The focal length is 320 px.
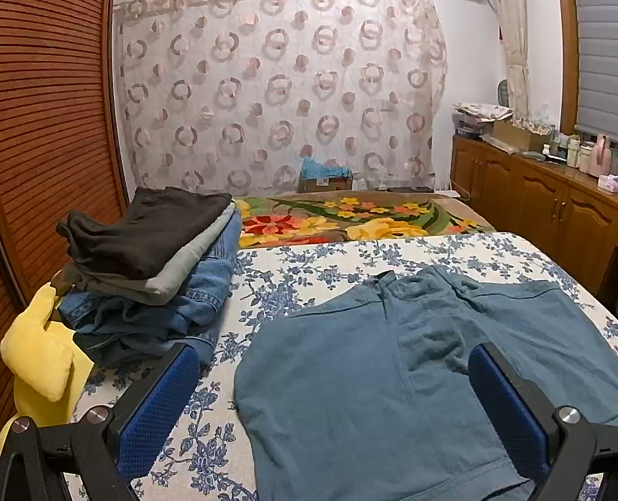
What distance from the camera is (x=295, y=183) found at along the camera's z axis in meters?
2.230

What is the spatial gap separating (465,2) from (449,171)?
1.402 metres

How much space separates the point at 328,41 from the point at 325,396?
2.166 meters

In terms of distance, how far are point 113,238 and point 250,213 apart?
112.2cm

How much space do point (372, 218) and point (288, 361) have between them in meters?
1.087

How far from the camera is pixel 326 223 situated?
1278 millimetres

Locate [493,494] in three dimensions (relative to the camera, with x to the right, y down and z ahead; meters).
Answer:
(0.134, 0.182, 0.159)

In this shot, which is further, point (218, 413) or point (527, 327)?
point (527, 327)

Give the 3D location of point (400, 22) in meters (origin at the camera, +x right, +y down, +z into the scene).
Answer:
(0.591, -1.577, 1.760)

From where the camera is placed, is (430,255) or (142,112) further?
(142,112)

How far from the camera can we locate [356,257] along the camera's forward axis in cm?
48.9

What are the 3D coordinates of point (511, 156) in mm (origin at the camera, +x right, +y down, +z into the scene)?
(1178, -564, 1580)

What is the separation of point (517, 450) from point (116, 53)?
2.556 m

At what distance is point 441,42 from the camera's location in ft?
5.987

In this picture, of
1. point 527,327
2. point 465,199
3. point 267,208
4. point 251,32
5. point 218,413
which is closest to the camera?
point 218,413

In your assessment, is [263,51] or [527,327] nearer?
[527,327]

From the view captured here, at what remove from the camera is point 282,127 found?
2.057m

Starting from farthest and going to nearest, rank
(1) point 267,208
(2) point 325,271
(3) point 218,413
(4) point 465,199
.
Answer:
(4) point 465,199, (1) point 267,208, (2) point 325,271, (3) point 218,413

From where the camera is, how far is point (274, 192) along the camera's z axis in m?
2.244

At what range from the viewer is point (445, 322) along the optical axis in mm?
319

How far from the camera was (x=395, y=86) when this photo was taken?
1964 mm

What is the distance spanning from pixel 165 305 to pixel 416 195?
1.516 m

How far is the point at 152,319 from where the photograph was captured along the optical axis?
28.0cm
